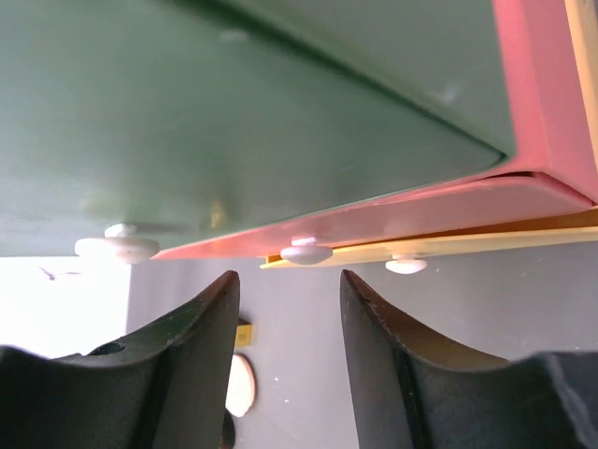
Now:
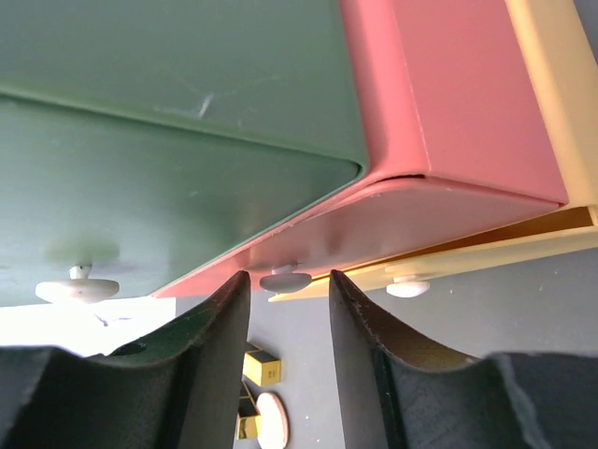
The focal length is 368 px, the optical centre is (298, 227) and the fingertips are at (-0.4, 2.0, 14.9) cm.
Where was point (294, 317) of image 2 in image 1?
[271, 284]
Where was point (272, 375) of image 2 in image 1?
[242, 338]
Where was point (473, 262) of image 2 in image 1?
[468, 246]
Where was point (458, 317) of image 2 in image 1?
[441, 295]
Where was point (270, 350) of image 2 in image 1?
[242, 315]
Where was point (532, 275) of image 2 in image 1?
[518, 262]
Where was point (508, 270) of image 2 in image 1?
[497, 256]
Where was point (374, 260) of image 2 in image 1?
[382, 238]
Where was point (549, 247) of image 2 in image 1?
[548, 239]
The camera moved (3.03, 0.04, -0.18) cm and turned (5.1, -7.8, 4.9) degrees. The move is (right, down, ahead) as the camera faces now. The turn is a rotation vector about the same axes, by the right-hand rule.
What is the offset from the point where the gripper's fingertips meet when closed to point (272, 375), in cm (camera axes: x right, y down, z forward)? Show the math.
Same point in image 1: (242, 338)
Lens distortion: small
Without the rotation = (242, 338) rotated by (-5.1, 7.8, -4.9) degrees = (303, 376)
Shift in x = 303 − 272 = 31 px
Pixels from centre = 303 − 298 = 5 px
Depth = (focal length × move right − pixels from centre × move ahead) / shift = (368 × 3.03 − 5 × (-0.18)) / 31 = (1115.04 − (-0.9)) / 31 = 1115.94 / 31 = 36.0 cm
Right of the camera = (x − centre x) × depth / focal length = (272 − 298) × 36.0 / 368 = -2.5 cm
Down from the camera = (y − centre y) × depth / focal length = (375 − 227) × 36.0 / 368 = 14.5 cm
Offset = (right, down, depth) − fingertips = (-2.5, 14.5, 36.0) − (-0.4, 2.0, 14.9) = (-2.1, 12.5, 21.1) cm
Would closing now pinch that exact spot? no
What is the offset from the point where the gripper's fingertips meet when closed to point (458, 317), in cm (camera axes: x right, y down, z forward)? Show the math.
Same point in image 1: (441, 295)
Lens distortion: small
Without the rotation = (441, 295) rotated by (-5.1, 7.8, -4.9) degrees = (513, 319)
Shift in x = 513 − 458 = 55 px
Pixels from centre = 513 − 298 = 215 px
Depth = (focal length × move right − pixels from centre × move ahead) / shift = (368 × 3.03 − 215 × (-0.18)) / 55 = (1115.04 − (-38.7)) / 55 = 1153.74 / 55 = 21.0 cm
Right of the camera = (x − centre x) × depth / focal length = (458 − 298) × 21.0 / 368 = 9.1 cm
Down from the camera = (y − centre y) × depth / focal length = (317 − 227) × 21.0 / 368 = 5.1 cm
Offset = (right, down, depth) − fingertips = (9.1, 5.1, 21.0) − (-0.4, 2.0, 14.9) = (9.5, 3.1, 6.1) cm
Would closing now pinch that exact spot? no
